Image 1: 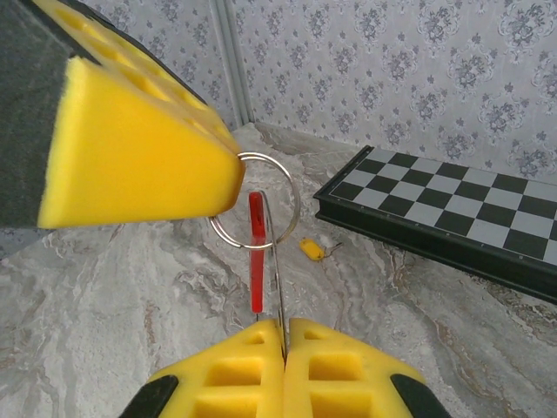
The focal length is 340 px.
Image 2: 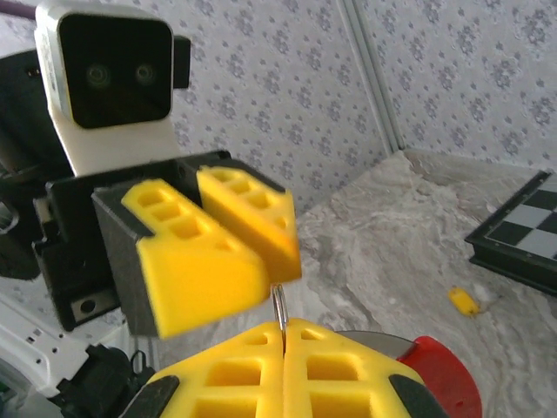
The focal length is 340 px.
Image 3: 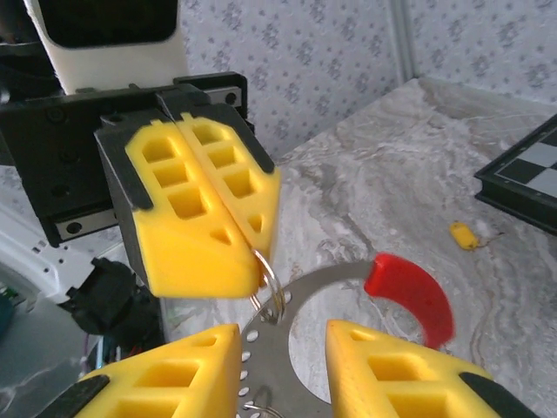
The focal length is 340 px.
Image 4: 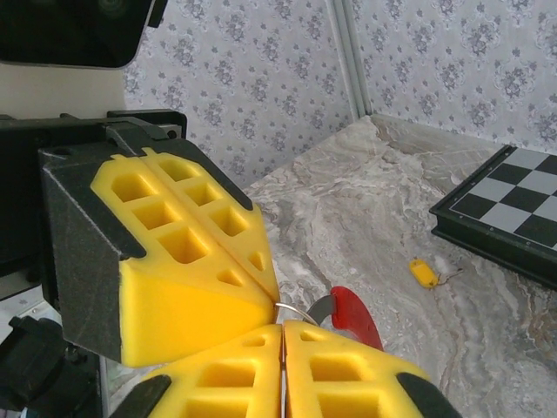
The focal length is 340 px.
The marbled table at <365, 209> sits 22.3 inches from the camera.
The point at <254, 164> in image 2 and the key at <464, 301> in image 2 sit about 20.3 inches from each other.
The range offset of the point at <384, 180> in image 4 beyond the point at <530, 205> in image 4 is 8.0 inches.
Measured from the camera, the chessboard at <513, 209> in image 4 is 16.2 inches away.
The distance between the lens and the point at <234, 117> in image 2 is 29.3 inches.
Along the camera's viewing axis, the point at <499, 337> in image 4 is 13.6 inches out.
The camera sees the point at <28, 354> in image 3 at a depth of 24.0 inches.
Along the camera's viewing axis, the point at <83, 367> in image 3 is 20.9 inches out.
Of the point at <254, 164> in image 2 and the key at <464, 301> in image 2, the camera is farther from the point at <254, 164> in image 2.
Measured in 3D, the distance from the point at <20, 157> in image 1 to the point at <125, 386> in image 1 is 15.2 inches.
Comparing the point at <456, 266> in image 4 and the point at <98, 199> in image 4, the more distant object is the point at <456, 266> in image 4.
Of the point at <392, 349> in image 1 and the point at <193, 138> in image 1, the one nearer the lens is the point at <193, 138> in image 1.
